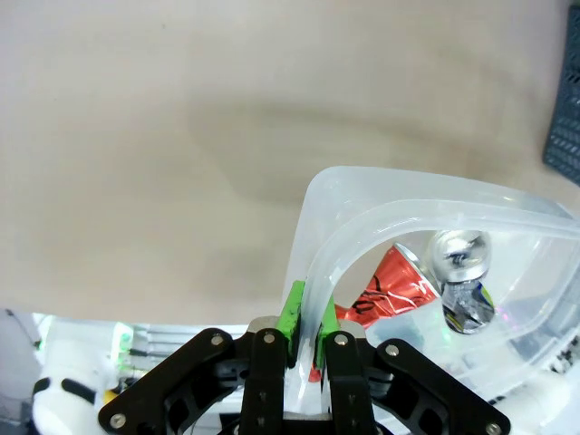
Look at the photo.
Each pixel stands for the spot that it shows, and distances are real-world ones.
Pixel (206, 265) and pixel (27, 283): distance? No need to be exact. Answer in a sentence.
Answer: I'd say 23 centimetres.
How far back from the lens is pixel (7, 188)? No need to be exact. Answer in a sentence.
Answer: The depth is 25 centimetres.
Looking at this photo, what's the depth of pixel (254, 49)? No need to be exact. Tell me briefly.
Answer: 26 centimetres.
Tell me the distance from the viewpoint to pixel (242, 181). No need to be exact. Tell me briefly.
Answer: Around 32 centimetres.
